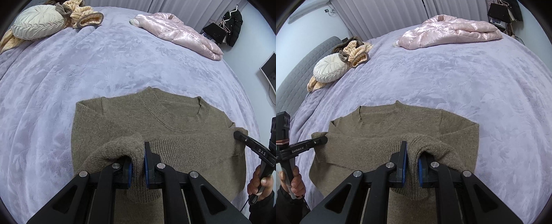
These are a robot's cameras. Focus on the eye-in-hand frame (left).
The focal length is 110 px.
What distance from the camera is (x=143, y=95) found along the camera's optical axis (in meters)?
0.20

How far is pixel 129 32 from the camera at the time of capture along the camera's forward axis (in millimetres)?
324

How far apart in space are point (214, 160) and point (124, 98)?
0.23m

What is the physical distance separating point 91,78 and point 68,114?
0.09 m

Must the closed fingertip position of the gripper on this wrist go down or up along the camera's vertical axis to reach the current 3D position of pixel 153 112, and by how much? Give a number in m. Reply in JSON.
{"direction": "up", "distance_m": 0.044}

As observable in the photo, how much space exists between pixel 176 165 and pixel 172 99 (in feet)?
0.44

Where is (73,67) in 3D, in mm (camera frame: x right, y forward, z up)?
(-146, 184, 111)

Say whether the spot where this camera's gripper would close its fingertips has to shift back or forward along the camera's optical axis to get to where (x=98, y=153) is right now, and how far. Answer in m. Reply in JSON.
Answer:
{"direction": "back", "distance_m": 0.032}

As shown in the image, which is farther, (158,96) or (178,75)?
(178,75)

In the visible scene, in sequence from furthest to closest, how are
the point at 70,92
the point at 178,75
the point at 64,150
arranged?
the point at 178,75 → the point at 70,92 → the point at 64,150

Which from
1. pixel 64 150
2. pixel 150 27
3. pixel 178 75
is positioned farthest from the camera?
pixel 150 27

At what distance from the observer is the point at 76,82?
0.585ft

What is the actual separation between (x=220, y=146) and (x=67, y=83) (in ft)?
1.22

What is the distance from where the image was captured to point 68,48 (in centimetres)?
21.3

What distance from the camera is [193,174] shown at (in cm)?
6.5

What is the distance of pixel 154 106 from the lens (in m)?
0.20

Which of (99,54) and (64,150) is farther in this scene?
(99,54)

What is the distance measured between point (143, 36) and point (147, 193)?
0.49 m

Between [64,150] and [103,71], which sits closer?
[64,150]

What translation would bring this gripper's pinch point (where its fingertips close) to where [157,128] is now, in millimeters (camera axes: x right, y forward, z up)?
(31, 51, 17)

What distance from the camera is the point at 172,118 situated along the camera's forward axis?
19.7cm

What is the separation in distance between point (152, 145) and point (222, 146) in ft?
0.64

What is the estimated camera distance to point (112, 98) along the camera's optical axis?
181mm

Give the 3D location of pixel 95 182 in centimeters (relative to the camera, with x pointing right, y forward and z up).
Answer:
(-3.2, 6.3, -4.7)

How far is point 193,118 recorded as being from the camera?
0.690 feet

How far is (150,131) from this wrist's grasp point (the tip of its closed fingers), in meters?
0.05

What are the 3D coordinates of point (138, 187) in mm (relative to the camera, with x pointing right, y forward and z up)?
(-1, 92, -71)
